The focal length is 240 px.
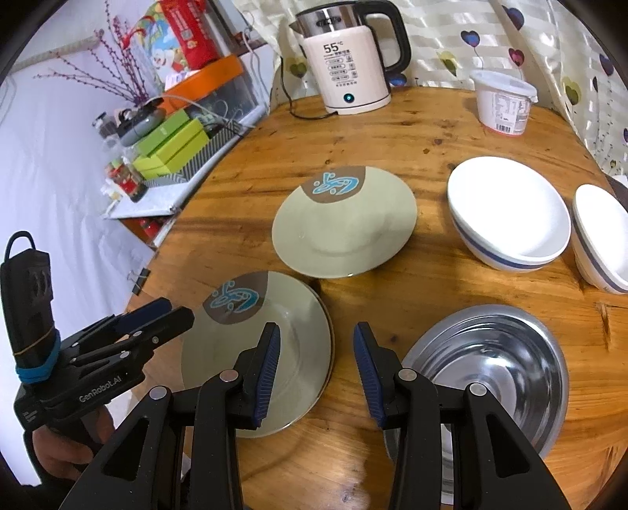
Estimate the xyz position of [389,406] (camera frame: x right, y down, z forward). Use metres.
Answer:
(0.024, 0.045, 0.065)

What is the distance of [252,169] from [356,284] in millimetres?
296

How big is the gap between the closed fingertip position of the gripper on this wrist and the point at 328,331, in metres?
0.046

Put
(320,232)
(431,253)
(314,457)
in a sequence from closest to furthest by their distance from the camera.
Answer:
(314,457) < (431,253) < (320,232)

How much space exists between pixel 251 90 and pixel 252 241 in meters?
0.649

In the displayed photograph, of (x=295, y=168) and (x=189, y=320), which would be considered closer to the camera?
(x=189, y=320)

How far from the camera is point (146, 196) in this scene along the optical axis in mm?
585

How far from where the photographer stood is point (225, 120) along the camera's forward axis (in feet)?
1.853

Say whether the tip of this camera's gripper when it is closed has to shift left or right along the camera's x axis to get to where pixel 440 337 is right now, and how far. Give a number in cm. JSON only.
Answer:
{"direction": "right", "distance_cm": 7.7}

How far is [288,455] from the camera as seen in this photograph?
0.148 m

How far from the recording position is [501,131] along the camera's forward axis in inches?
9.77

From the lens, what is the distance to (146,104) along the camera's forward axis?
40.0 centimetres

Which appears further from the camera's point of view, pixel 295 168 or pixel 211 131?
pixel 211 131

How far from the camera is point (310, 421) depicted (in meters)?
0.160

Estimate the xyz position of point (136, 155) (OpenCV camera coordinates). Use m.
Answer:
(-0.587, -0.366, 0.577)

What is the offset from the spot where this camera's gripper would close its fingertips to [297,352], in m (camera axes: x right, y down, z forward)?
(-0.014, 0.032, 0.056)

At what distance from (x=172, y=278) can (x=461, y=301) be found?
0.357 meters

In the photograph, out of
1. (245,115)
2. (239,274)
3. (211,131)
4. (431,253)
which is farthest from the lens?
(245,115)

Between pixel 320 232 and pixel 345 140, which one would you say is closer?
pixel 320 232

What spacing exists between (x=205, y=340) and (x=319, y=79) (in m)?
0.476

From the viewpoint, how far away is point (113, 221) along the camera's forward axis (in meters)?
0.819

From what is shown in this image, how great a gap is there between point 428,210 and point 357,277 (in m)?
0.106

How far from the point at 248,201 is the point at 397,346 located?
0.919 feet

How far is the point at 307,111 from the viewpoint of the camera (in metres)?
0.476

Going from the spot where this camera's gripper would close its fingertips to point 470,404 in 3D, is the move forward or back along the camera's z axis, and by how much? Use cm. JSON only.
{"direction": "back", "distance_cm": 7.4}

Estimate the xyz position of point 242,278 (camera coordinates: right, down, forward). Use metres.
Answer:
(-0.070, 0.012, 0.229)

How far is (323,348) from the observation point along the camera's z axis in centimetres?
16.8
